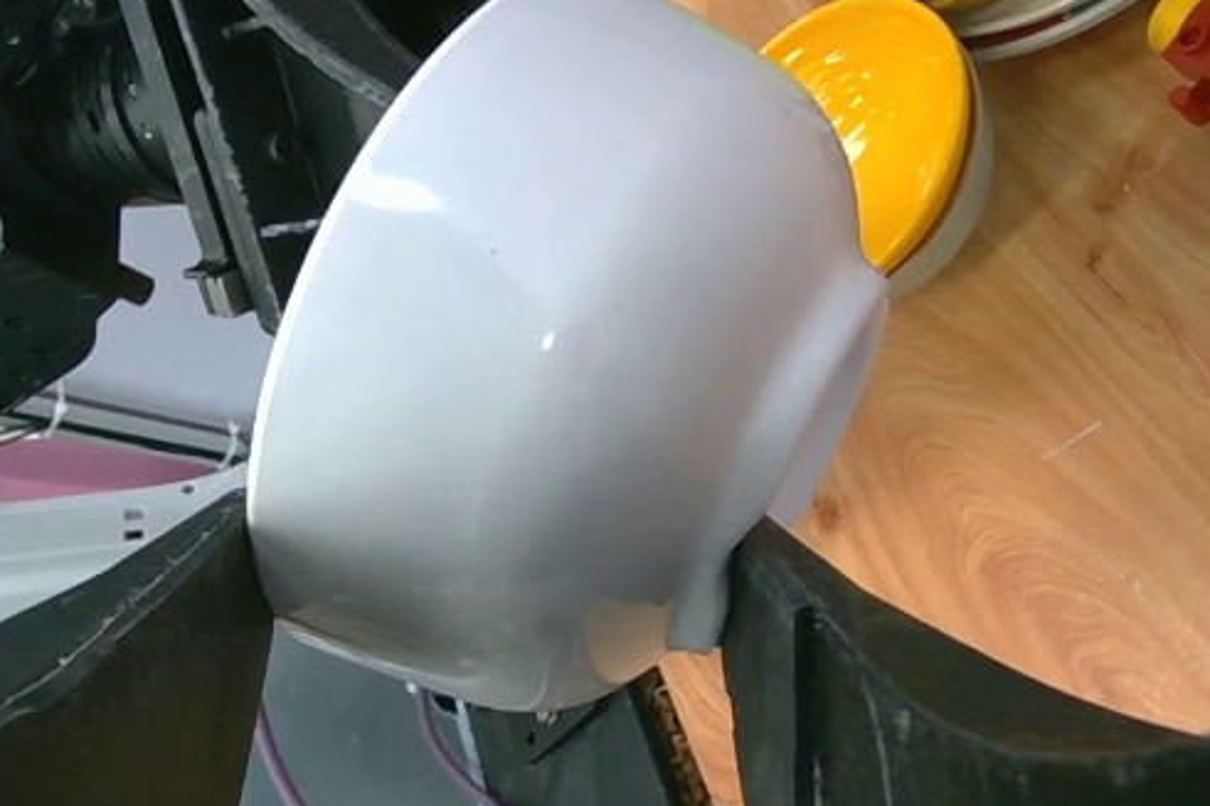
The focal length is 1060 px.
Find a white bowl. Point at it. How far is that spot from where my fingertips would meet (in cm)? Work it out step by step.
Where the fingertips would meet: pixel (496, 519), depth ~ 14.9 cm
White bowl: pixel (582, 324), depth ~ 11.1 cm
Forward = object depth - fingertip depth = 11.1 - 14.9 = -3.8 cm
Right of the fingertips ~ 1.1 cm
Down from the fingertips ~ -2.5 cm
Total distance = sqrt(forward**2 + right**2 + down**2) = sqrt((-3.8)**2 + 1.1**2 + (-2.5)**2) = 4.7 cm
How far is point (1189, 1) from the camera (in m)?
0.341
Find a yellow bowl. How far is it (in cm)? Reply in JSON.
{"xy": [873, 52], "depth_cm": 38.9}
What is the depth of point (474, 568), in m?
0.117
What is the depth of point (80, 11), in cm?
25.8
